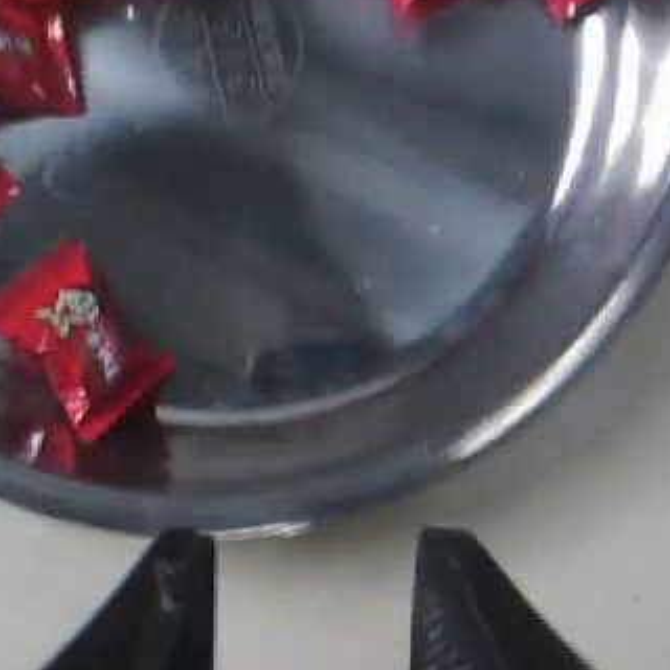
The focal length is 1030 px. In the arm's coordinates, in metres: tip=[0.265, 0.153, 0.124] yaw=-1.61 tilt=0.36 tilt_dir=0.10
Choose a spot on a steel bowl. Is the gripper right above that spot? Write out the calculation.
Steel bowl: at (384, 225)
Where the gripper would land: (336, 482)
Offset right in the picture ≈ 0.011 m
Offset up in the picture ≈ 0.059 m
Picture right, in the arm's axes = (cos(yaw), sin(yaw)) = (cos(-1.61), sin(-1.61)) = (-0.039, -0.999)
Picture up, in the arm's axes = (-sin(yaw), cos(yaw)) = (0.999, -0.039)
Move = offset right · picture right + offset up · picture up = 0.011 · (-0.039, -0.999) + 0.059 · (0.999, -0.039) = (0.059, -0.013) m
Target = tip + move = (0.265, 0.153) + (0.059, -0.013) = (0.324, 0.140) m
Distance to move = √(0.059² + (-0.013)²) = 0.060 m
Lined up (within 0.02 m)? 0.060 ≥ 0.02, so no
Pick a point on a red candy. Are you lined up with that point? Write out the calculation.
Red candy: at (55, 315)
Where the gripper would land: (336, 482)
Offset right in the picture ≈ -0.067 m
Offset up in the picture ≈ 0.035 m
Picture right, in the arm's axes = (cos(yaw), sin(yaw)) = (cos(-1.61), sin(-1.61)) = (-0.039, -0.999)
Picture up, in the arm's axes = (-sin(yaw), cos(yaw)) = (0.999, -0.039)
Move = offset right · picture right + offset up · picture up = -0.067 · (-0.039, -0.999) + 0.035 · (0.999, -0.039) = (0.038, 0.066) m
Target = tip + move = (0.265, 0.153) + (0.038, 0.066) = (0.303, 0.219) m
Distance to move = √(0.038² + 0.066²) = 0.076 m
Lined up (within 0.02 m)? 0.076 ≥ 0.02, so no
